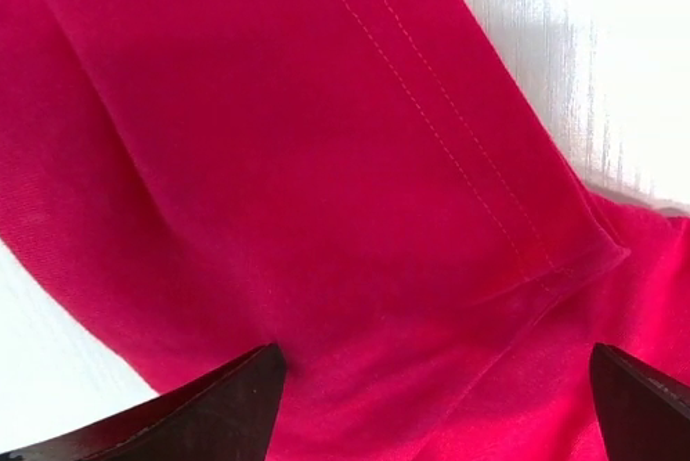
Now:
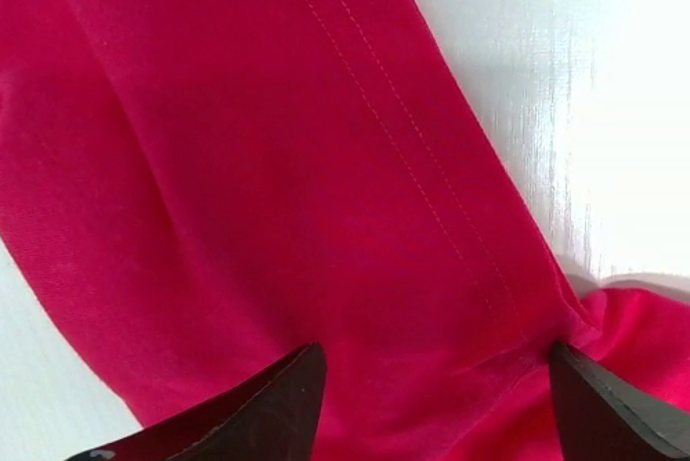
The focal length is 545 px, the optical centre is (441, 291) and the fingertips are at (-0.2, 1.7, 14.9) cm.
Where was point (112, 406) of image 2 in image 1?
[117, 363]
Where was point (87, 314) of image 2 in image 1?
[67, 269]
